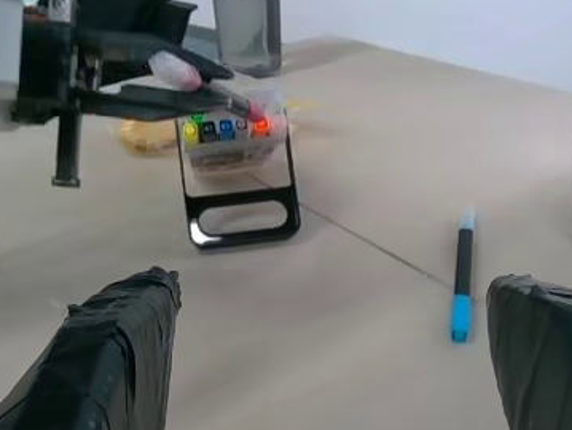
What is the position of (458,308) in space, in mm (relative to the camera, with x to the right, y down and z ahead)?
(91, 50, 333)

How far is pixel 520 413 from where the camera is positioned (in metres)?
0.087

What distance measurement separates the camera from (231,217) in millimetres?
434

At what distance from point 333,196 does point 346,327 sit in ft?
0.499

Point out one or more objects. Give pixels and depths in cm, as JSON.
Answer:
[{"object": "pen holder", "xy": [230, 147], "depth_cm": 40.3}]

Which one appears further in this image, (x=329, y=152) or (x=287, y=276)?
(x=329, y=152)

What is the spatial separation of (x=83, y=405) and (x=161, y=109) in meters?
0.286

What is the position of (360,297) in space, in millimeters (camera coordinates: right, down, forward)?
(44, 48, 365)

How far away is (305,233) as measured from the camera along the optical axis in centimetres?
43.0

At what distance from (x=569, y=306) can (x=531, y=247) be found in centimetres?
34.7

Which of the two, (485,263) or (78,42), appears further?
(485,263)

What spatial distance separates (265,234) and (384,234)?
0.081 meters

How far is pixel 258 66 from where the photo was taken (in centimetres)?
75.4

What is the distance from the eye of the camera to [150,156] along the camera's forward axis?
0.554m

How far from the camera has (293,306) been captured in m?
0.360

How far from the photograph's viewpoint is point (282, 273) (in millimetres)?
391

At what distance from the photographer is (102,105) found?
1.053 feet

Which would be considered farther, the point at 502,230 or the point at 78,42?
the point at 502,230
